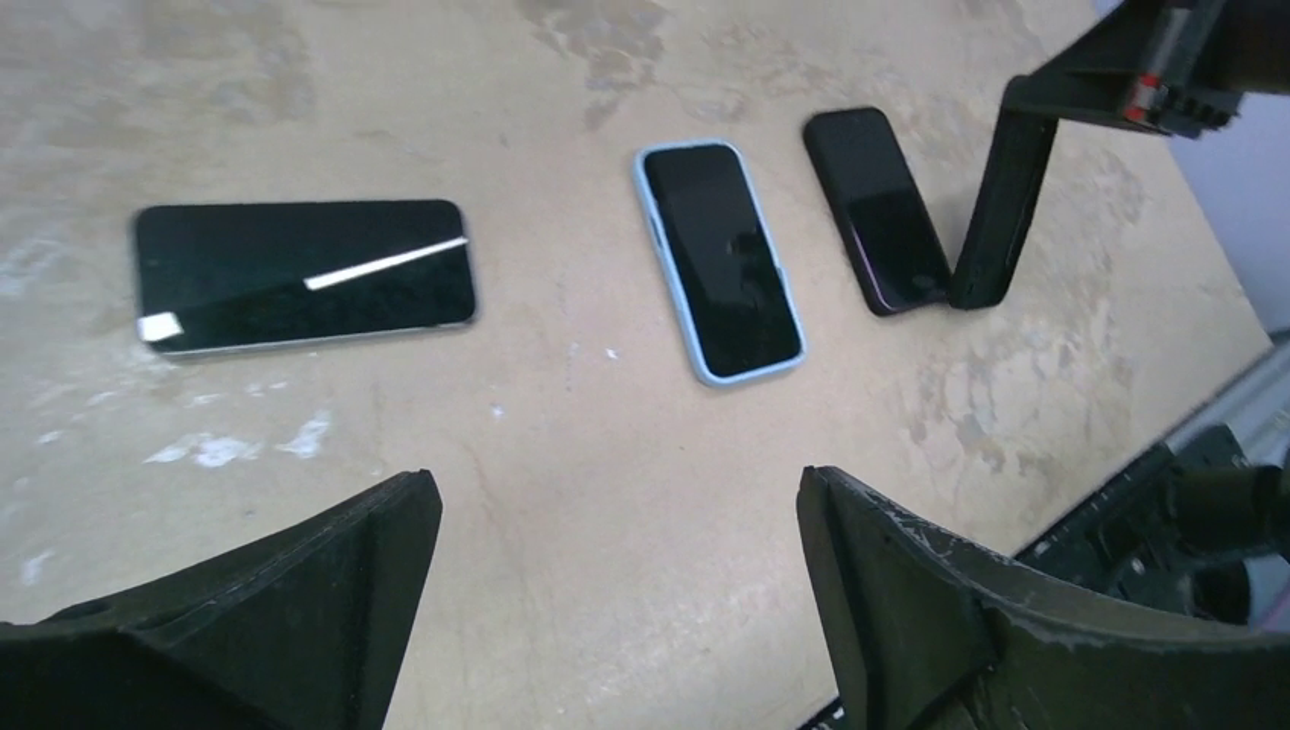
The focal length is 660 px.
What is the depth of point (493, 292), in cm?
34.9
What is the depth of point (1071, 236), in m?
0.542
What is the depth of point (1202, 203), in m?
0.639
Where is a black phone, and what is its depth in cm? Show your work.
Location: (266, 274)
Opposite edges: (302, 202), (307, 341)
Size in pixels = sqrt((307 - 302)^2 + (341 - 202)^2) = 139 px
Real size: about 6.9 cm
Distance = focal length * real size / size in pixels = 660 * 6.9 / 139 = 32.8 cm
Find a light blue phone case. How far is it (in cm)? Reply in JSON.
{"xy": [709, 379], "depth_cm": 37.5}
